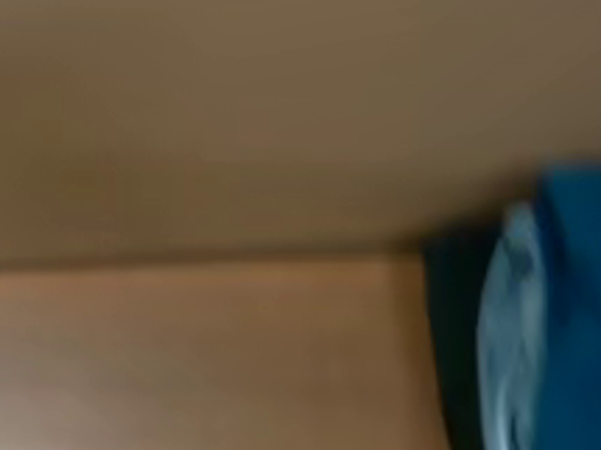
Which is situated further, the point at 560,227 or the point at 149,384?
the point at 149,384

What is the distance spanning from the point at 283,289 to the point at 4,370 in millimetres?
206

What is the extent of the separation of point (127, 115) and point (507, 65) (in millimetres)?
200

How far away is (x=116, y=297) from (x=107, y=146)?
0.151 meters

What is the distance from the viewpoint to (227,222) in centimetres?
59.2

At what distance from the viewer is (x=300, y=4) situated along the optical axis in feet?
1.373

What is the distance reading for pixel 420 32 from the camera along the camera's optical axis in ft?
1.412

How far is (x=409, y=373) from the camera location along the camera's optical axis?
1.850 ft

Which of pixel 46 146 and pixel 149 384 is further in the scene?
pixel 149 384

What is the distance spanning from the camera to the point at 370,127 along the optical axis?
49.7cm

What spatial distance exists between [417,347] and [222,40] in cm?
23.9

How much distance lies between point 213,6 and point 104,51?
6.6 centimetres

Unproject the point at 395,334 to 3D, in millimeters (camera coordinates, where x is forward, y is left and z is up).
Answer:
(580, -59, -70)

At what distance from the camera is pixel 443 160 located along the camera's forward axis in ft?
1.707

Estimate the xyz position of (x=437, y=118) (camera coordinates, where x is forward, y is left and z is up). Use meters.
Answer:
(0.487, -0.070, 0.055)

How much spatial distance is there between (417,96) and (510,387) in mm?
156

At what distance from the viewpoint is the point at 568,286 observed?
454 mm

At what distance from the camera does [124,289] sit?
0.639 meters

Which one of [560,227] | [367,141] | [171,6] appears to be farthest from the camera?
[367,141]

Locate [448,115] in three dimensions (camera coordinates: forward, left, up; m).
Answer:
(0.484, -0.076, 0.056)

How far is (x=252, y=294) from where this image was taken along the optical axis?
61.6cm

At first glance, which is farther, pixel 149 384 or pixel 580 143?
pixel 149 384

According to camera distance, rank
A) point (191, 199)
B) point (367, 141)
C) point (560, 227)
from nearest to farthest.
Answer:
point (560, 227) → point (367, 141) → point (191, 199)
